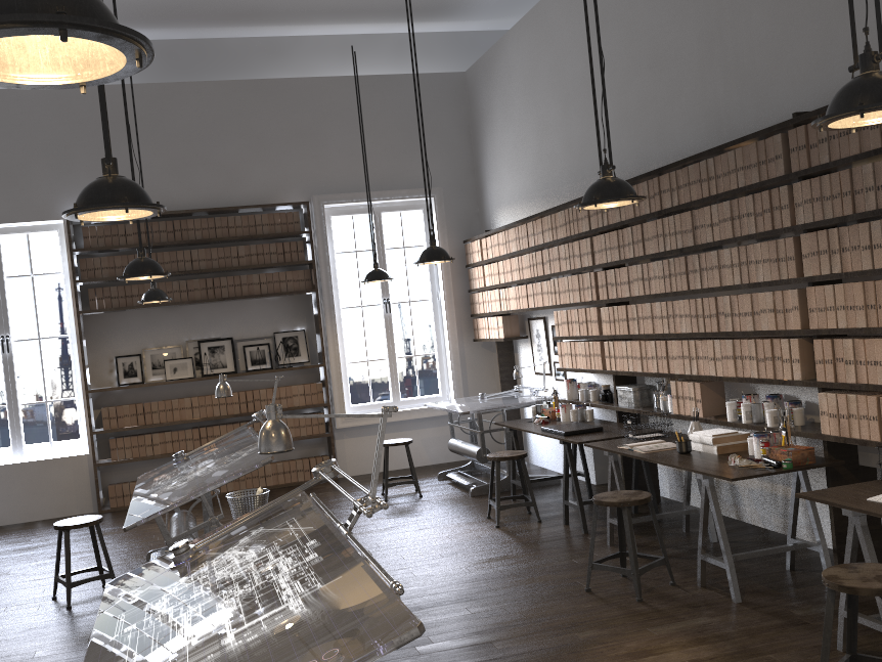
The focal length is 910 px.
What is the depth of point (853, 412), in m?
4.537
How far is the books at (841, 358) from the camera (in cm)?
463.5
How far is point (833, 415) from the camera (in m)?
4.679
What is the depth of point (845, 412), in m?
4.607
